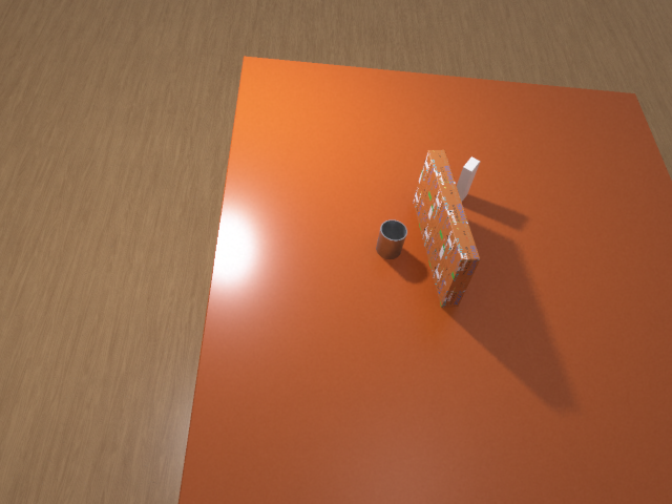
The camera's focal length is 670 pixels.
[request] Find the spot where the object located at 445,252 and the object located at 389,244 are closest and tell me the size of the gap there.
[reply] 44 mm.
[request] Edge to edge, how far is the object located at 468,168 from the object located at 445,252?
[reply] 45 mm.
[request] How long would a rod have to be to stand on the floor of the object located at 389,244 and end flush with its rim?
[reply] 50 mm.
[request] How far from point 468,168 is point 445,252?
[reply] 197 mm.
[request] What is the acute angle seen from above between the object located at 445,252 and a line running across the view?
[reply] 82 degrees.
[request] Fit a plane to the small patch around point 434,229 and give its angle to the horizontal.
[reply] 90 degrees.
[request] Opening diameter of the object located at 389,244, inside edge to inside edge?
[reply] 43 mm.
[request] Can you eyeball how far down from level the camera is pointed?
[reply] 52 degrees.
